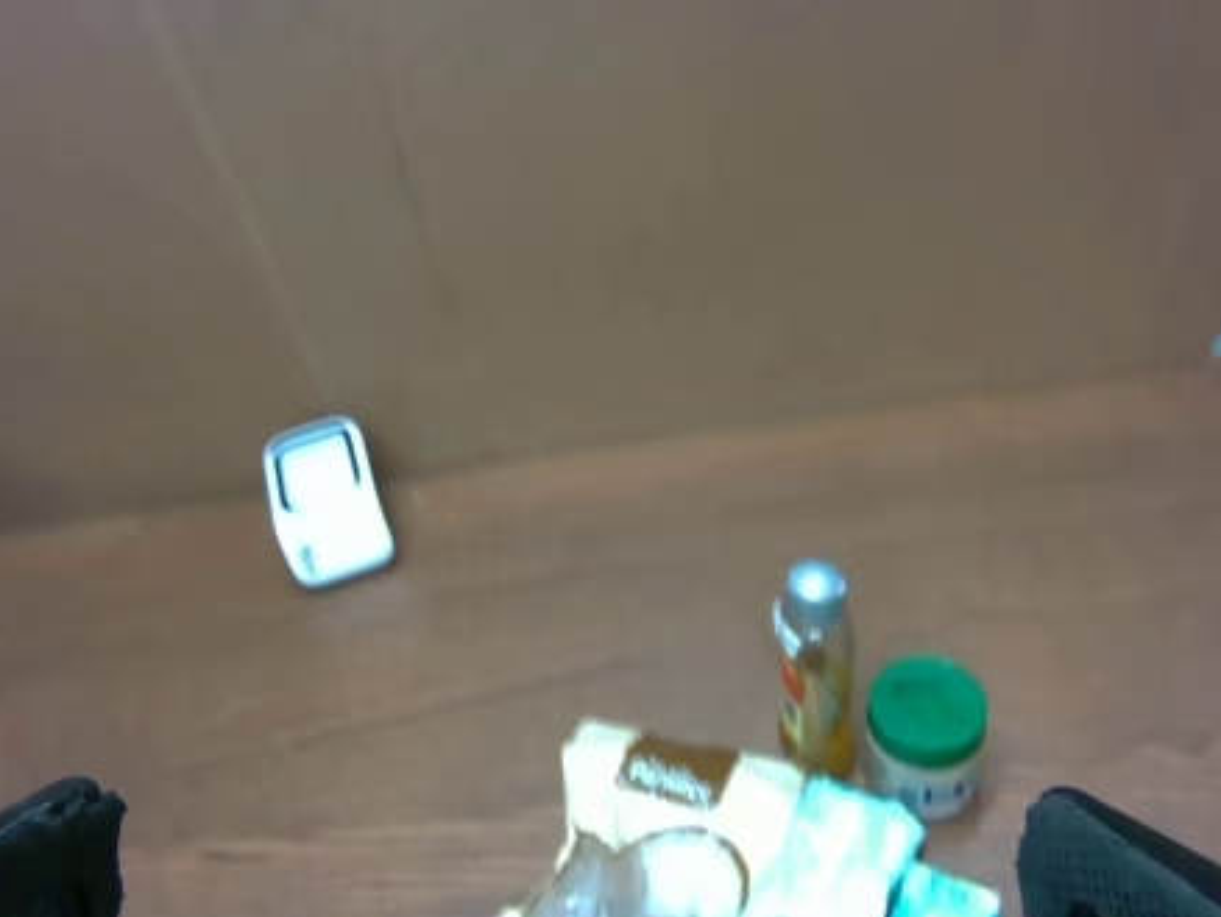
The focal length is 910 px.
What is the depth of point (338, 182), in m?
0.70
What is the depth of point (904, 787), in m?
0.53
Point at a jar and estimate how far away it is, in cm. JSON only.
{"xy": [926, 698], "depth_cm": 52.2}
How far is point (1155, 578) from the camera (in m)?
0.65
